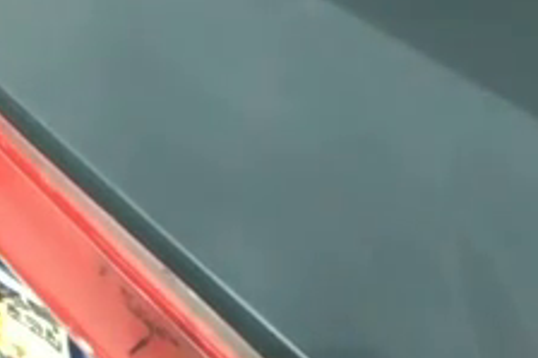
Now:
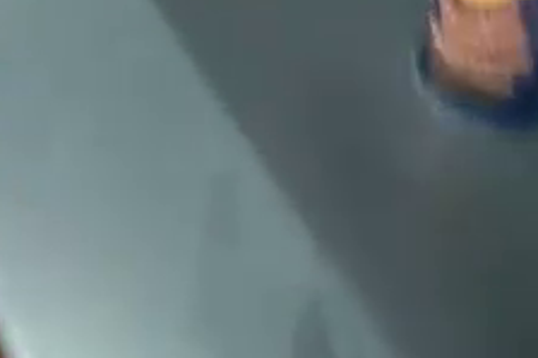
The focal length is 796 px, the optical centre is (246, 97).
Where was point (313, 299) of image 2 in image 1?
out of view
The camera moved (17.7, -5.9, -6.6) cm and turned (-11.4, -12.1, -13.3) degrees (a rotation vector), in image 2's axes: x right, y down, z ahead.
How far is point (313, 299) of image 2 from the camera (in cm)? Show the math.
In image 1: out of view, so can't triangulate
Estimated depth ≈ 31.5 cm
